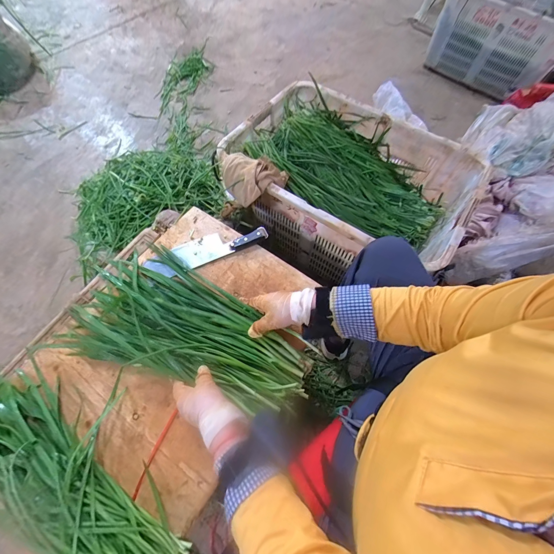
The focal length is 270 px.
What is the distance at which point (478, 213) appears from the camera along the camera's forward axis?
1.056 metres

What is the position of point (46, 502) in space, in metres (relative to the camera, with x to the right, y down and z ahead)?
(-0.326, 0.318, 0.378)

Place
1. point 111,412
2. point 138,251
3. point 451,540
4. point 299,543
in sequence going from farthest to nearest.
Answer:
point 138,251
point 111,412
point 299,543
point 451,540

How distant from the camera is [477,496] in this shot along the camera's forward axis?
16.9cm

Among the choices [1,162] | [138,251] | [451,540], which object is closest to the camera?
[451,540]

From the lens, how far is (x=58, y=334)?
0.516m

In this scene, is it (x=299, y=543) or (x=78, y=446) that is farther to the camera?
(x=78, y=446)

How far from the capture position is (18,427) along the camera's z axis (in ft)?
1.411

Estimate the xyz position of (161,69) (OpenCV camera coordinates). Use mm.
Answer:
(-650, -1169, 1507)

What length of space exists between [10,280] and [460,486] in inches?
52.10

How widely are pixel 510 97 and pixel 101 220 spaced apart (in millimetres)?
2349

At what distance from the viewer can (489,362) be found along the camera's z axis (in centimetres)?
20.9

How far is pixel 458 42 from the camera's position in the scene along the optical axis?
1937mm

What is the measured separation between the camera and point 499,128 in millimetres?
1202

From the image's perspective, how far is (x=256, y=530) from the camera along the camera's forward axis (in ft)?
0.891

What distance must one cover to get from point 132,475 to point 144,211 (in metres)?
0.634

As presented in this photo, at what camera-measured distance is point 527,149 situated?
1.082 m

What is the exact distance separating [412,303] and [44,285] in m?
1.161

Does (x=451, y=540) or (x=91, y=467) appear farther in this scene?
(x=91, y=467)

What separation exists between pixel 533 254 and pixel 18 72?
241.6cm

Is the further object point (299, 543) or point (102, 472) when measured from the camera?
point (102, 472)

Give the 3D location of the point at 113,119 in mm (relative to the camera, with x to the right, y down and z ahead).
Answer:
(-819, -792, 1346)

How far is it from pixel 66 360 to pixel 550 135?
1736 mm
